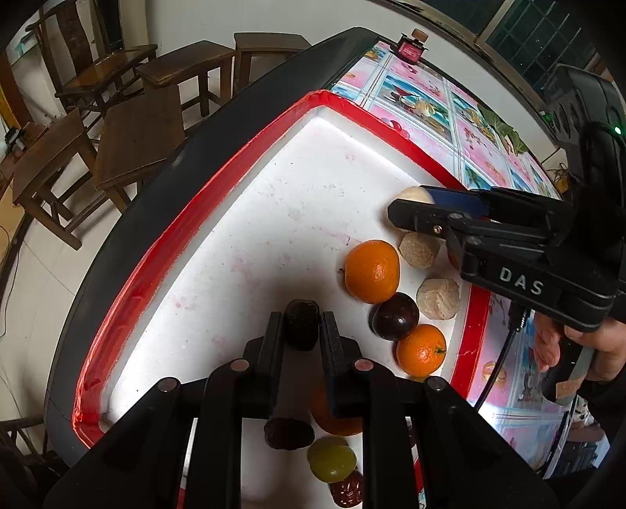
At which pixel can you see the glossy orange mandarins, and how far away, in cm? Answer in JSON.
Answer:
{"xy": [372, 272], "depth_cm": 11.8}

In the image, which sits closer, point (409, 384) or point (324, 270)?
point (409, 384)

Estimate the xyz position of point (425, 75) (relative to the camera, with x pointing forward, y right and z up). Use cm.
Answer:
(35.7, 26.8, 38.9)

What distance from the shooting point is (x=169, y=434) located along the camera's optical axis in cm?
4.4

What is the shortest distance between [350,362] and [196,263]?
0.099 metres

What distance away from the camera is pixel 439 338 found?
0.123 meters

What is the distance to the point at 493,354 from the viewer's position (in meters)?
0.166

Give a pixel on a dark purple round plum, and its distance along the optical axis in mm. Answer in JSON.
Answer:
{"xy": [395, 316], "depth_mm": 125}

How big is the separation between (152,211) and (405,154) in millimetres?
210

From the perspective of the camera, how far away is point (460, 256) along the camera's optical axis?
0.090m

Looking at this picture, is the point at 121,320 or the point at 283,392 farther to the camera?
the point at 283,392

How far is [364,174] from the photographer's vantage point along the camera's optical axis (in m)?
0.184

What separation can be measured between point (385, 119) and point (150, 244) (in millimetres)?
269

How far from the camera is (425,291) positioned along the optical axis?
0.150 m

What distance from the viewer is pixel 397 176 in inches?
7.65

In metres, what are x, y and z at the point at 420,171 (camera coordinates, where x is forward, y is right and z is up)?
(0.193, 0.110, 0.078)

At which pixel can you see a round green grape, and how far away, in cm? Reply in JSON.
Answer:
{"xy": [333, 462], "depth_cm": 9.2}

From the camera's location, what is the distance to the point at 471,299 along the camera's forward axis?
0.536 ft

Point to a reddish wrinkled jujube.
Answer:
(348, 494)

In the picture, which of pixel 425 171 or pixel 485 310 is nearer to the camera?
pixel 485 310

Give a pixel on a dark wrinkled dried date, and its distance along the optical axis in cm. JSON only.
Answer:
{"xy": [300, 323], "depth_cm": 11.4}
